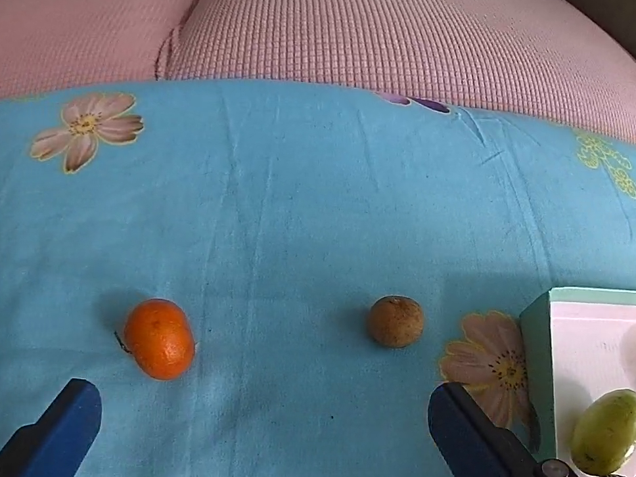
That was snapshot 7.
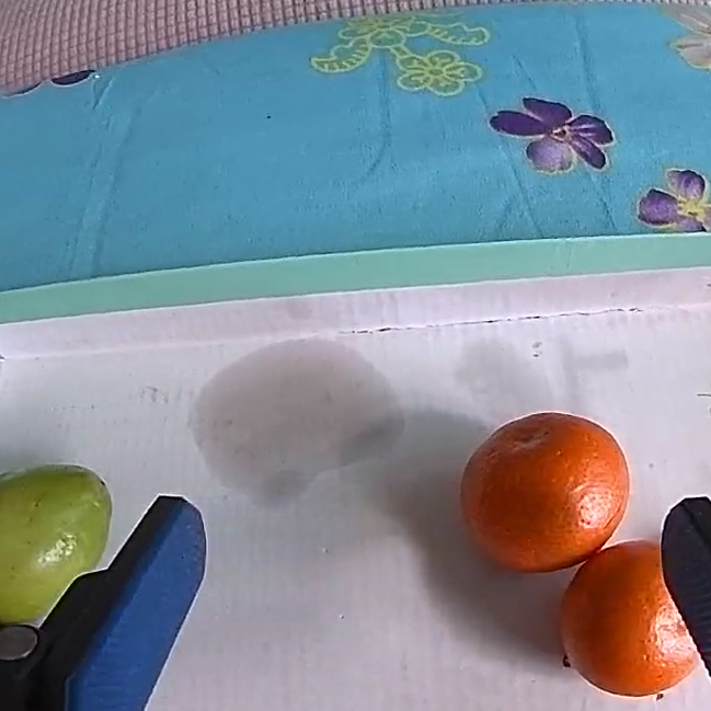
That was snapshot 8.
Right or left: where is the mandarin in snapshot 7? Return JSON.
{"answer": "left"}

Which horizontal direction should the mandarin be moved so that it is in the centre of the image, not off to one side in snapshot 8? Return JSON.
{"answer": "left"}

